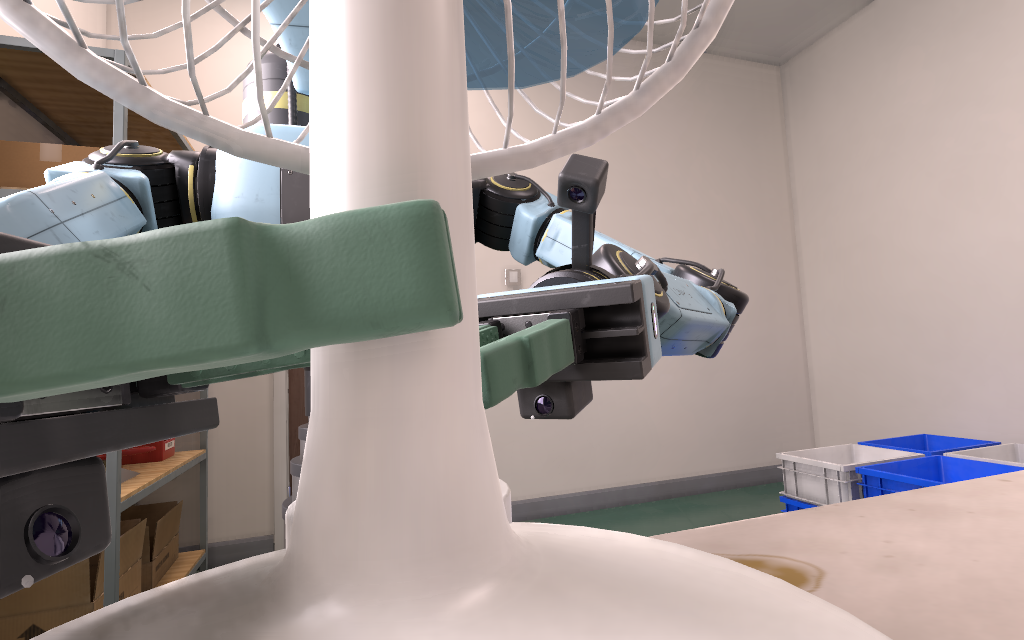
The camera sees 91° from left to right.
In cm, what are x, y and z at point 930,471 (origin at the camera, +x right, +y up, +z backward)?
(160.7, -58.2, -194.3)

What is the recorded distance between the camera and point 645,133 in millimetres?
3018

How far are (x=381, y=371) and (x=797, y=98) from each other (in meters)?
3.98

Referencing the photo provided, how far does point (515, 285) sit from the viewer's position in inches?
105.01

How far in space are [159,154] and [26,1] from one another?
22.99 inches

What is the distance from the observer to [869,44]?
9.293ft

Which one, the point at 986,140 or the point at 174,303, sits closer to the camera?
the point at 174,303

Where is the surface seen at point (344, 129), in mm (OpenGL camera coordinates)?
(-31, 35, -93)

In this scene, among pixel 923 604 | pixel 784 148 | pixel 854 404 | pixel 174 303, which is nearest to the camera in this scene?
pixel 174 303

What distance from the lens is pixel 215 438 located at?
2.17 meters

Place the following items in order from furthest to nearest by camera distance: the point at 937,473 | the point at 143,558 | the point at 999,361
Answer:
the point at 999,361 → the point at 937,473 → the point at 143,558

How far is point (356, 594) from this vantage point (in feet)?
0.26

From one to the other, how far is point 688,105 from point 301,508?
352.7 cm

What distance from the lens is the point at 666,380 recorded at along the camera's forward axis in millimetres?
2903

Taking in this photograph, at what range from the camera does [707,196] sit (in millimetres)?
3119

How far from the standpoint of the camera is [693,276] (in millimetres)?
591

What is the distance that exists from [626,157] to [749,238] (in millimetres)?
964

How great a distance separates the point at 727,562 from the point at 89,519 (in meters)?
0.16

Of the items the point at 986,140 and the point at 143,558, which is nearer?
the point at 143,558

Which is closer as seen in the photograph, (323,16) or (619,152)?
(323,16)

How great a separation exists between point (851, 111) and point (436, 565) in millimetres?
3695

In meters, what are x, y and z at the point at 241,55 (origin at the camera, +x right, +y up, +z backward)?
(-1.255, 1.227, -2.348)

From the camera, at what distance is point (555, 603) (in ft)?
0.28
